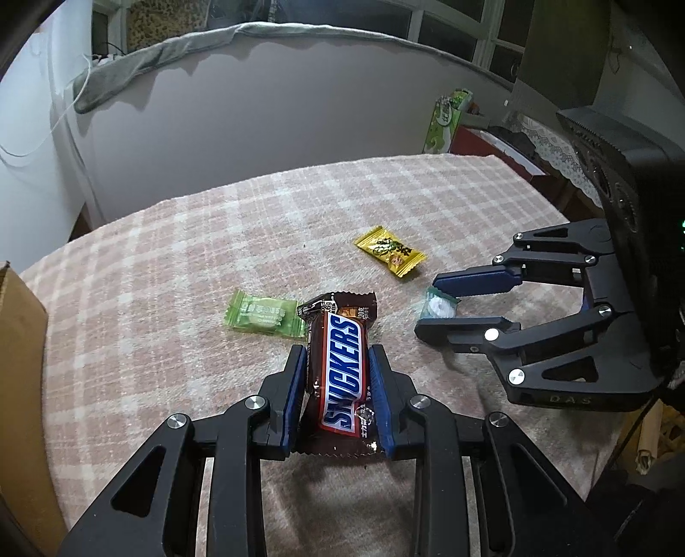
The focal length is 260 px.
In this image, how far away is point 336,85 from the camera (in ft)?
1.773

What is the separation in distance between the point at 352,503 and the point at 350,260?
0.497ft

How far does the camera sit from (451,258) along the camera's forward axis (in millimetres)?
199

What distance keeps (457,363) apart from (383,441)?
9.0cm

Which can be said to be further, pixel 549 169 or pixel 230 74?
pixel 549 169

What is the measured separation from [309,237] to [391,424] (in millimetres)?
151

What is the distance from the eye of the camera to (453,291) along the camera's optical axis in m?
0.160

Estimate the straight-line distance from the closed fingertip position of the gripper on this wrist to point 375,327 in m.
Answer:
0.034

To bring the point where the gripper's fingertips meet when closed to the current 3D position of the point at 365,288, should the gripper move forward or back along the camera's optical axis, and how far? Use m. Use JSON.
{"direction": "forward", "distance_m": 0.041}

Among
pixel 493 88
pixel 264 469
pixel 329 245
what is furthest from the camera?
pixel 493 88

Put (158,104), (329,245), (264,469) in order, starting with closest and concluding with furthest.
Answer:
(264,469) → (329,245) → (158,104)

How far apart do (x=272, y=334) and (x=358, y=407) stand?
0.067 m

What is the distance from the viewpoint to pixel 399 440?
67mm

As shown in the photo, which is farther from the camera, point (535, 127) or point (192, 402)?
point (535, 127)

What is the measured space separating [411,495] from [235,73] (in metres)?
0.710

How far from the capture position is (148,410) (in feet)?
0.341

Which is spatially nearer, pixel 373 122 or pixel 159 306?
pixel 159 306

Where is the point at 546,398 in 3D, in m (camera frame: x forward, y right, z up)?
(0.070, 0.081, -0.044)

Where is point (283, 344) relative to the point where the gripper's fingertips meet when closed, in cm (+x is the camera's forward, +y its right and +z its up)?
(1.1, -3.0, 0.1)

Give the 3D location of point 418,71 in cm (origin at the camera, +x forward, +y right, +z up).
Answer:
(57.7, 24.9, 64.8)

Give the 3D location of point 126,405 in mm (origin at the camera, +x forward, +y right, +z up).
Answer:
(102, -120, -69)

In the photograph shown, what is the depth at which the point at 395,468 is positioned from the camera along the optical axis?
102 millimetres

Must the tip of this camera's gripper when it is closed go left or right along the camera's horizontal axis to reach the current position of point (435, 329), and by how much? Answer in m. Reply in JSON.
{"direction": "right", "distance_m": 0.054}

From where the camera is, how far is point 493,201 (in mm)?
273

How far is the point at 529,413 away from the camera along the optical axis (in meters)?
0.120

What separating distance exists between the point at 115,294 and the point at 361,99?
0.735 metres

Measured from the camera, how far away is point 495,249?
215 mm
